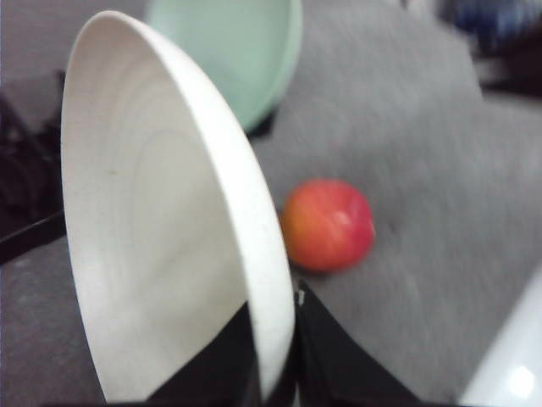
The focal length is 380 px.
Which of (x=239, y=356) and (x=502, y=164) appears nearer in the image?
(x=239, y=356)

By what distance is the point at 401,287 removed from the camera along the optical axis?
0.363m

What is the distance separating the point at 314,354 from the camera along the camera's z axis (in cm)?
8.5

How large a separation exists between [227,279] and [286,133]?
13.66 inches

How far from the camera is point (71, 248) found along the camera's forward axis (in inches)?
9.49

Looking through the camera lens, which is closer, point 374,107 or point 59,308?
point 59,308

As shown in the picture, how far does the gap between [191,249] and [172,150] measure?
0.046 meters

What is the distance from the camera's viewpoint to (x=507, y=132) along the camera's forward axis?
0.579 meters

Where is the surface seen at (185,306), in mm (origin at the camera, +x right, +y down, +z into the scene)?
(-48, 51, 190)

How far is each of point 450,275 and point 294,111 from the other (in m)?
0.282

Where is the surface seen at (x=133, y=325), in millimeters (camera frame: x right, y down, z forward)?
(-86, 70, 223)

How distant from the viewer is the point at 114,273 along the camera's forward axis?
0.234 meters

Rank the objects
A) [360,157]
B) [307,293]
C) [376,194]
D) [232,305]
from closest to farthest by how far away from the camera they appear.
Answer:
[307,293], [232,305], [376,194], [360,157]

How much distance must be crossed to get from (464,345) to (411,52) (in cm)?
55.0

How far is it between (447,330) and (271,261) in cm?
30.9

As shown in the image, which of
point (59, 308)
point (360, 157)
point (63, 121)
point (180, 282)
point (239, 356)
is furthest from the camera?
point (360, 157)

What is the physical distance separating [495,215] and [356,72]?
30.8cm

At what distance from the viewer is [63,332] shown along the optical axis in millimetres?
282

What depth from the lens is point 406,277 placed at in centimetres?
37.1

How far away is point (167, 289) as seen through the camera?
0.202 meters

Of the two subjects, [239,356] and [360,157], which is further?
[360,157]

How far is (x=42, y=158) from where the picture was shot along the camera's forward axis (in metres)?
0.319

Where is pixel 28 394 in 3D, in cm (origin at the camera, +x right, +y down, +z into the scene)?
(-16.7, 12.6, 25.2)
